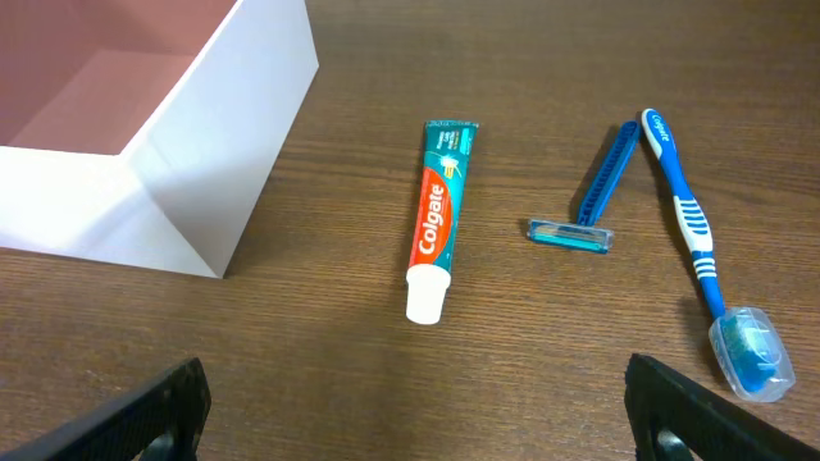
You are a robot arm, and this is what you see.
**How much lateral travel brings the tool tip in line with the toothpaste tube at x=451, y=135?
(1) 3 centimetres to the left (2) 3 centimetres to the right**
(2) 3 centimetres to the right

**left or right for the blue toothbrush at x=747, y=345
(1) right (2) left**
(1) right

**Along the approach direction, how far must the gripper still advance to reach the blue toothbrush at x=747, y=345?
(1) 30 centimetres (2) 7 centimetres (3) 14 centimetres**
(2) 7 centimetres

